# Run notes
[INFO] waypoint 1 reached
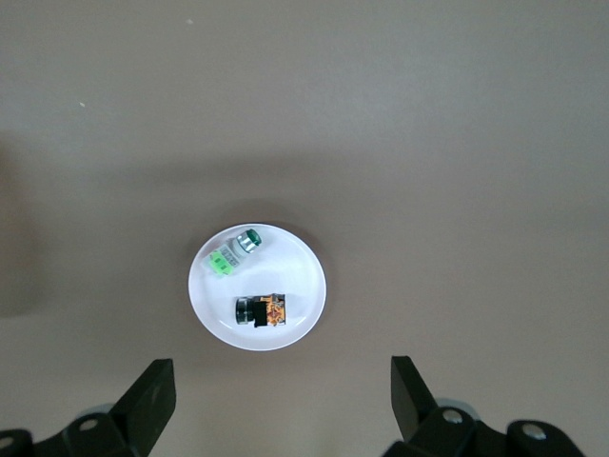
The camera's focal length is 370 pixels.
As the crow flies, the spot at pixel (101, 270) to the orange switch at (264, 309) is 23.5 cm.
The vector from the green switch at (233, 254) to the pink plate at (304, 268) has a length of 9.8 cm.
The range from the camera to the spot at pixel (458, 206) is 47.8 cm.
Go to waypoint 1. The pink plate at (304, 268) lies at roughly 50.0 cm from the camera.
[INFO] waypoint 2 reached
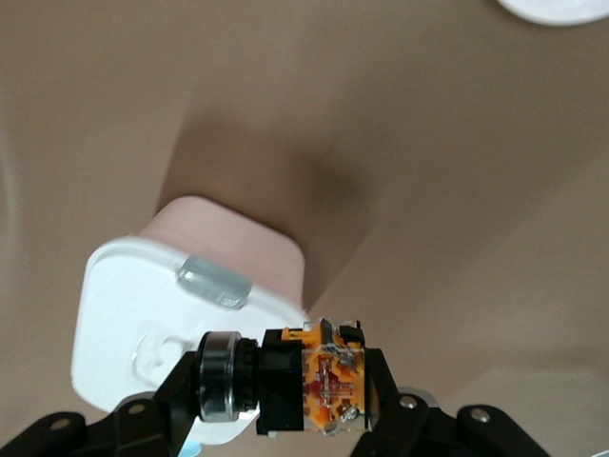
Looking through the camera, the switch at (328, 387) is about 13.7 cm away.
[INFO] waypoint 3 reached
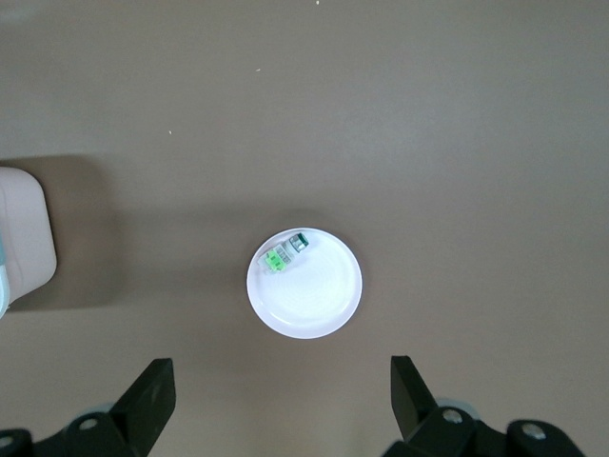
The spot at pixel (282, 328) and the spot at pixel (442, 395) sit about 30.1 cm from each other.
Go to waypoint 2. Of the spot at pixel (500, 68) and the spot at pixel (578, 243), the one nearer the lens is the spot at pixel (500, 68).
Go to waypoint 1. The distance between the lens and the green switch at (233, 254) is 47.0 cm.
